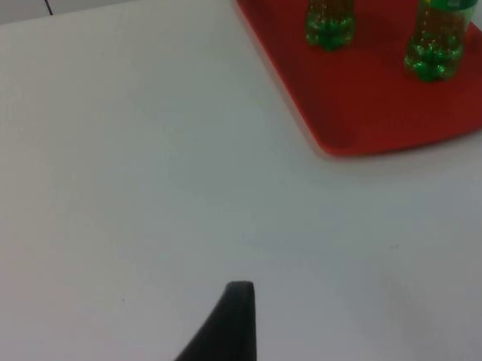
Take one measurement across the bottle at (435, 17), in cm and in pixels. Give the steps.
Physical size ~ 5.3 cm
Edges: (417, 13), (467, 25)
Size in pixels = sqrt((467 - 417)**2 + (25 - 13)**2) = 51 px
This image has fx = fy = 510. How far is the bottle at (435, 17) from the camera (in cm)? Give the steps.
Distance from the camera = focal length * physical size / size in pixels = 510 * 5.3 / 51 = 53.0 cm
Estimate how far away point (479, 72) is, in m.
0.60
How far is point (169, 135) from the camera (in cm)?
54.5
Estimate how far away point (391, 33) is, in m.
0.65
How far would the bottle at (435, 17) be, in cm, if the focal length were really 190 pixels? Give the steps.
Distance from the camera = focal length * physical size / size in pixels = 190 * 5.3 / 51 = 19.7 cm
